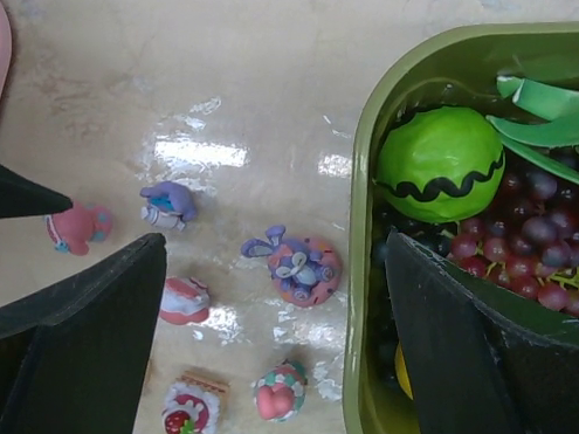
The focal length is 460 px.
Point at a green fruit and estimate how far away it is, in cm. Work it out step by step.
Position in the image: (441, 163)
Opposite edges: (427, 111), (453, 220)
Span in pixels = sqrt((453 - 427)**2 + (220 - 111)**2) = 112 px
Actual span ~ 7.1 cm
Depth = focal length * actual span / span in pixels = 460 * 7.1 / 112 = 29.2 cm
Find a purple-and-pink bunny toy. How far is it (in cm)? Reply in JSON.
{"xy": [304, 264], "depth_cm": 39.1}
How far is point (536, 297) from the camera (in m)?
0.328
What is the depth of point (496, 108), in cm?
33.4
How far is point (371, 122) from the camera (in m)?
0.252
